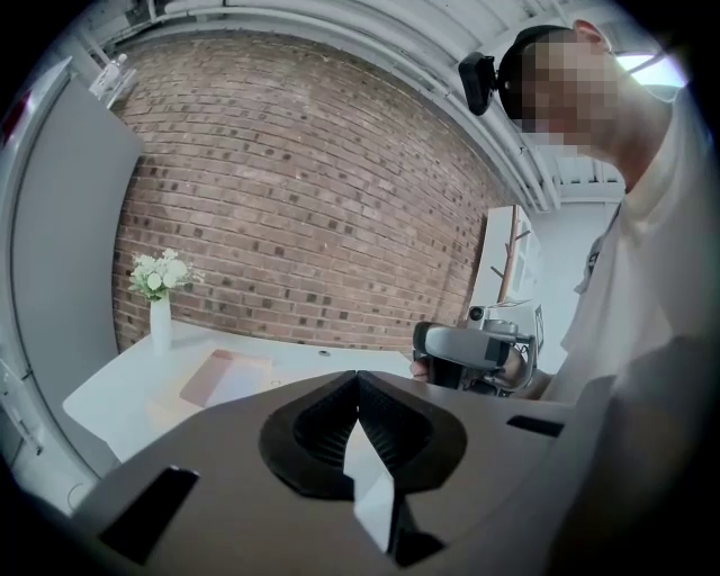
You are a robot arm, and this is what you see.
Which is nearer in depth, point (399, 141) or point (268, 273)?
point (268, 273)
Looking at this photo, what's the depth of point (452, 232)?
102.6 cm
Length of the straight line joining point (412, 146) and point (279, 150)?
73.9 cm
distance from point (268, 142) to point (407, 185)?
73.1 cm
